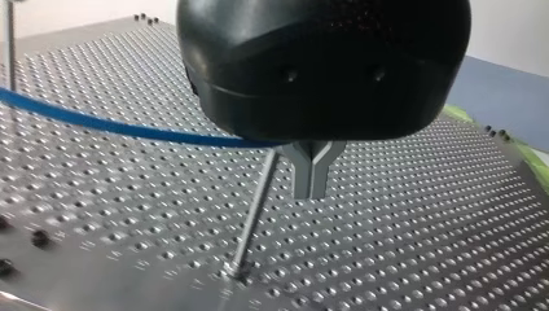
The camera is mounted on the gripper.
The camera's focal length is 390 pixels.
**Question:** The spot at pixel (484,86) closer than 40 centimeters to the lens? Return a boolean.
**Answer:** False

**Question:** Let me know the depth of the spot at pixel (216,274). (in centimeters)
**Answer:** Roughly 27.9 centimeters

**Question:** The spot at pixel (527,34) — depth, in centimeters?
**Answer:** Roughly 129.8 centimeters

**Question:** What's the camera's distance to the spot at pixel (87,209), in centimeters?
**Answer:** Roughly 29.9 centimeters

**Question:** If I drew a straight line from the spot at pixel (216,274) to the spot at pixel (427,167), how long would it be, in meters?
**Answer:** Roughly 0.374 meters

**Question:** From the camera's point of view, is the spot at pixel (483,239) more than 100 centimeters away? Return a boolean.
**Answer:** False

